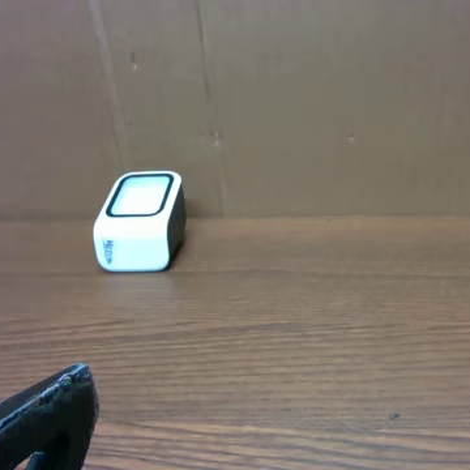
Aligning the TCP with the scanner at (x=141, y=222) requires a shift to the left.
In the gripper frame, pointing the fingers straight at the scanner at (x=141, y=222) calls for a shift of 18.7 cm to the left and 12.4 cm down.
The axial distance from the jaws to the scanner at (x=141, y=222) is 38.5 cm.
